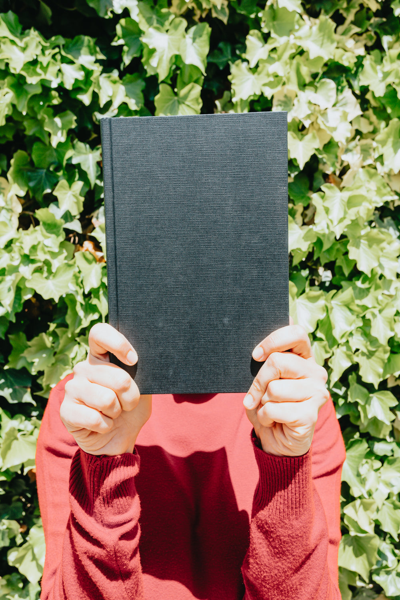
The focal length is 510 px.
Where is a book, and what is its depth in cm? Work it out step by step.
Pixel: (197, 243)
Endpoints: (194, 392), (197, 116)
Size in pixels = √((197 - 194)² + (392 - 116)²) = 276 px
Actual size ≈ 21.3 cm
Distance from the camera = focal length · actual size / size in pixels = 510 · 21.3 / 276 = 39.4 cm
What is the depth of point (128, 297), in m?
0.40
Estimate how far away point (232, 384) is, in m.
0.40
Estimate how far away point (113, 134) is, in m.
0.39
